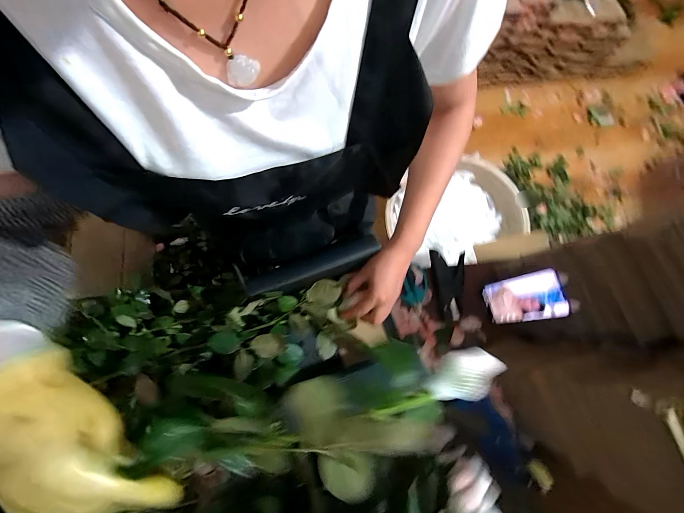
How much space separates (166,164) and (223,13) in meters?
0.112

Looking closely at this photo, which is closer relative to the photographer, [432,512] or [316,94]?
[316,94]

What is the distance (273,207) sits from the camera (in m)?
0.316

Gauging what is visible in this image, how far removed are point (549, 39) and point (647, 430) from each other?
186.2cm

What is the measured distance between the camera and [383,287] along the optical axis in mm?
459

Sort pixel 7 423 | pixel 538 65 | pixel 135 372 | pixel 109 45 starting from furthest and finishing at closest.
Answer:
pixel 538 65 → pixel 135 372 → pixel 7 423 → pixel 109 45

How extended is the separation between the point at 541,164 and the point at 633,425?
5.856ft

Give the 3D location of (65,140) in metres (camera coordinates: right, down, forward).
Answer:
(-0.178, -0.075, 0.190)

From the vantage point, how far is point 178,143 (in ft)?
0.703

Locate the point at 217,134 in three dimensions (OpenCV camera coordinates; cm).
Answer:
(-9.3, -9.2, 22.1)

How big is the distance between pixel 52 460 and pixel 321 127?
315 millimetres

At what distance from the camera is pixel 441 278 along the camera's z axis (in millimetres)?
631

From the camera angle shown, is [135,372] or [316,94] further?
[135,372]

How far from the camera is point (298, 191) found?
300 mm

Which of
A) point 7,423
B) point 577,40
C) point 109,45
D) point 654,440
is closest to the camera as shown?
point 109,45

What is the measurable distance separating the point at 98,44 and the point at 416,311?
1.928ft

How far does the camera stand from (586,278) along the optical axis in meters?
0.445

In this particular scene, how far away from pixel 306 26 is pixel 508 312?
57.9cm

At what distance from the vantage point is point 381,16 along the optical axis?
0.202m

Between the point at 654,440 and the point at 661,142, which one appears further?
the point at 661,142

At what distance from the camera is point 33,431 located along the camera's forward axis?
0.209m

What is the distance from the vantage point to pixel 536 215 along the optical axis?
164.5 cm

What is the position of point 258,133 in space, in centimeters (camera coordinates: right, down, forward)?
(-6.6, -9.7, 23.2)
